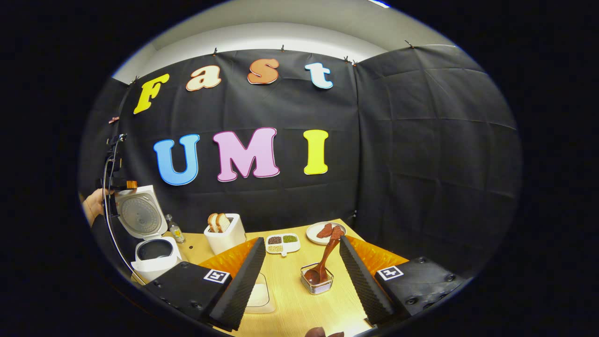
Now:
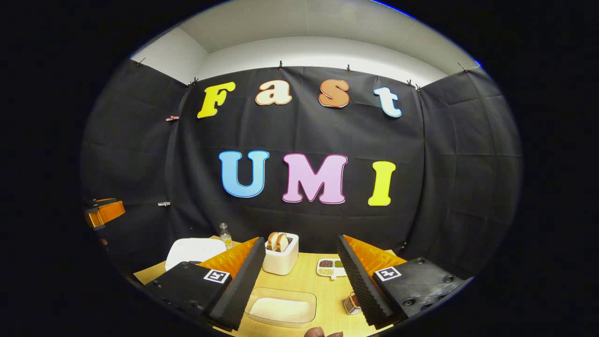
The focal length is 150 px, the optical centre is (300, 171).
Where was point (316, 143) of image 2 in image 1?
[244, 119]
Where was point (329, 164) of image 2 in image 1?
[258, 137]
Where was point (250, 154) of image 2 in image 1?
[181, 140]
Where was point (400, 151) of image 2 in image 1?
[332, 120]
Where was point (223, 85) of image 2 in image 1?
[159, 78]
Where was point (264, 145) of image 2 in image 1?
[194, 129]
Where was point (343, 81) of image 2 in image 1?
[274, 60]
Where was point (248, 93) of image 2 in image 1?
[180, 82]
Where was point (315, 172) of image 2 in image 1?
[245, 147]
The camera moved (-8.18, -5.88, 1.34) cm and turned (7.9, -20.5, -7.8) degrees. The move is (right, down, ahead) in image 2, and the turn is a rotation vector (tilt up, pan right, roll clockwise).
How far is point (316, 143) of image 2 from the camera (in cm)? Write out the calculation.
Same point in image 1: (244, 119)
Lens distortion: too large to triangulate
Depth by eye ≈ 83.8 cm
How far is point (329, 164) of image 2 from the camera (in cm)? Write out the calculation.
Same point in image 1: (258, 137)
Lens distortion: too large to triangulate
Depth by eye ≈ 83.4 cm
